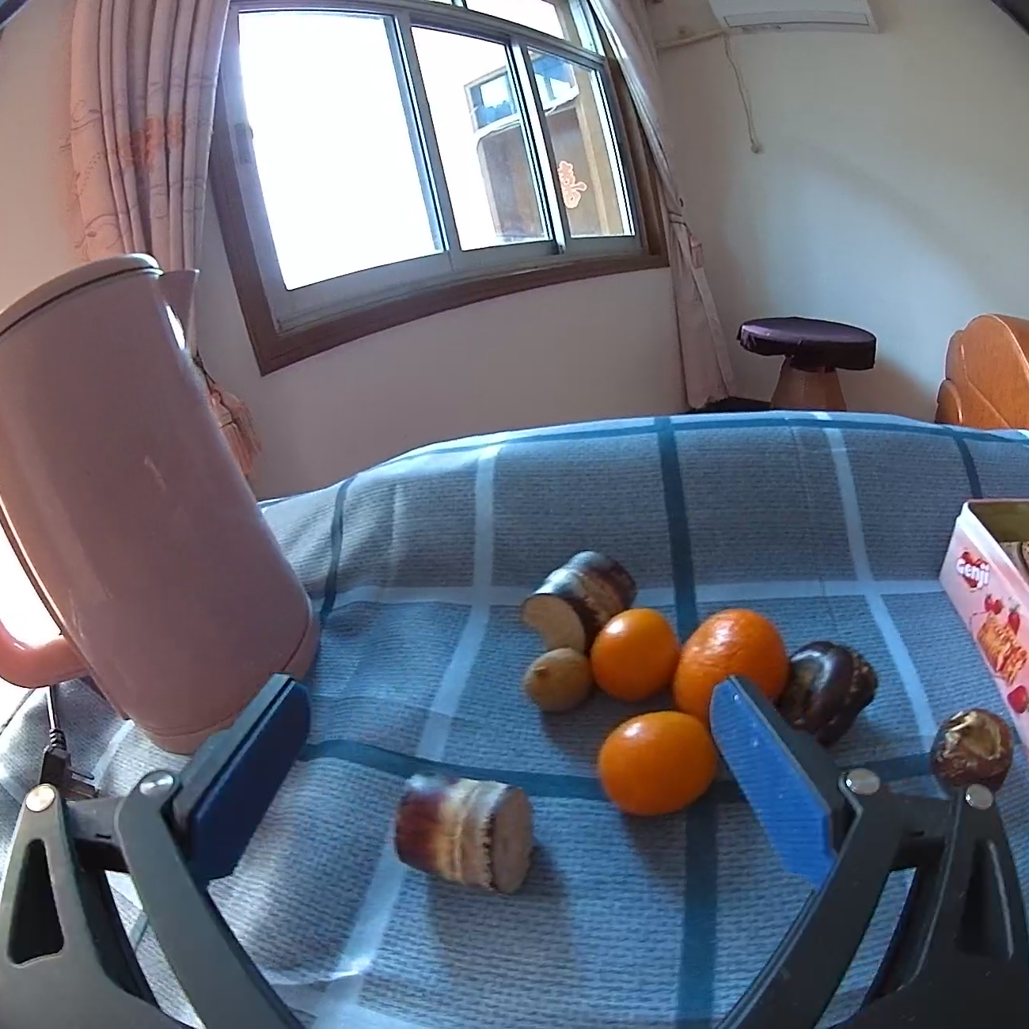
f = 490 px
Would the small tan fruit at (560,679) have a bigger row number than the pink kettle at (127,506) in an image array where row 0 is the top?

yes

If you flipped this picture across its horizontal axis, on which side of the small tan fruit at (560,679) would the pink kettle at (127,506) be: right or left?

left

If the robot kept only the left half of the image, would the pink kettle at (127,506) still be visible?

yes

